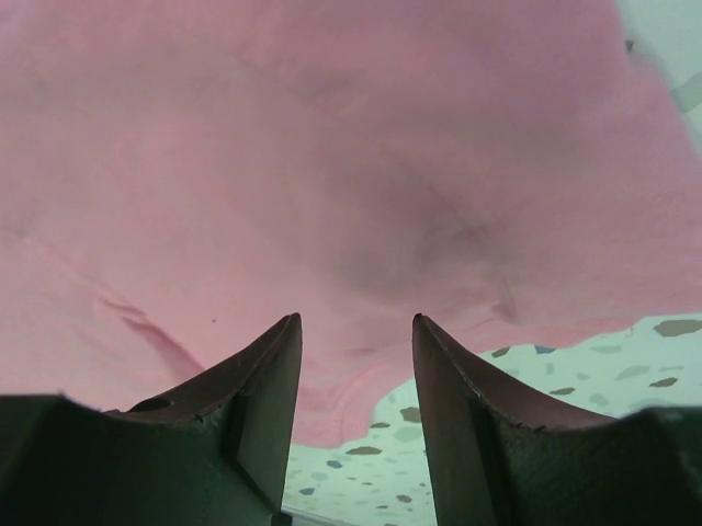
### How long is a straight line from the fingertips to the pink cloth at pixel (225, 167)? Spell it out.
three inches

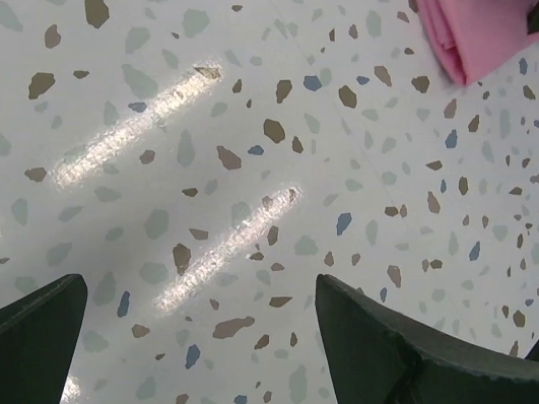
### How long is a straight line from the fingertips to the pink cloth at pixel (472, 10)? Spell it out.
fourteen inches

